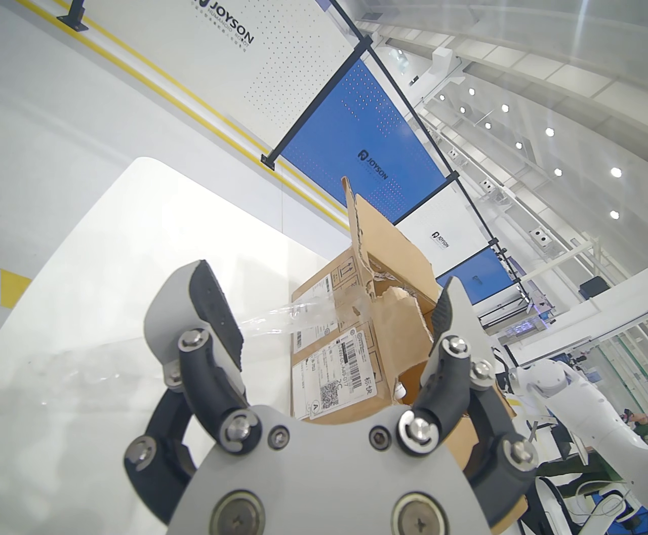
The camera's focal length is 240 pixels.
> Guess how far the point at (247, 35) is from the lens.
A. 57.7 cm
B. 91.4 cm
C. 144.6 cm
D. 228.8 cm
C
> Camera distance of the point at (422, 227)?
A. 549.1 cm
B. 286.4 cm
B
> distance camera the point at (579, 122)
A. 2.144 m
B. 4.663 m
B
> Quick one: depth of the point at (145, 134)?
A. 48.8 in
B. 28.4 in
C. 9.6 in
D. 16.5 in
A
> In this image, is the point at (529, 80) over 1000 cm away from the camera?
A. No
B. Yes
A
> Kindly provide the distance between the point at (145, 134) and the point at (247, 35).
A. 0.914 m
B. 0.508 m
A
